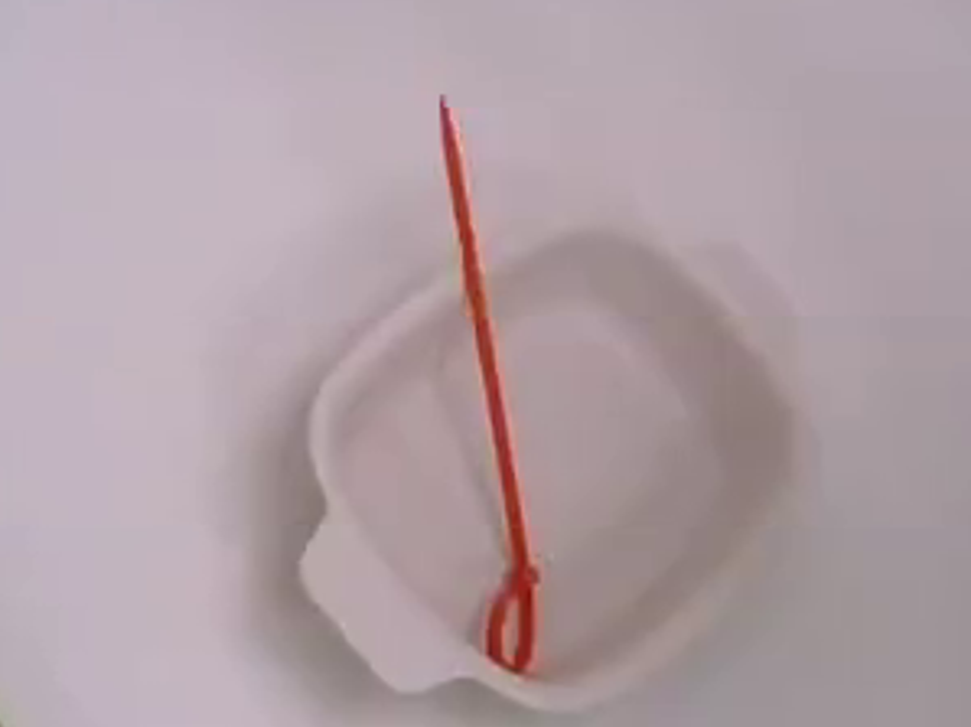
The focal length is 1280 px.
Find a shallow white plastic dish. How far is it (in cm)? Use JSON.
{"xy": [656, 418], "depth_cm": 51.3}
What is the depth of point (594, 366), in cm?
51.1
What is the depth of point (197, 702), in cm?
39.0
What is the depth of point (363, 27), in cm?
54.3
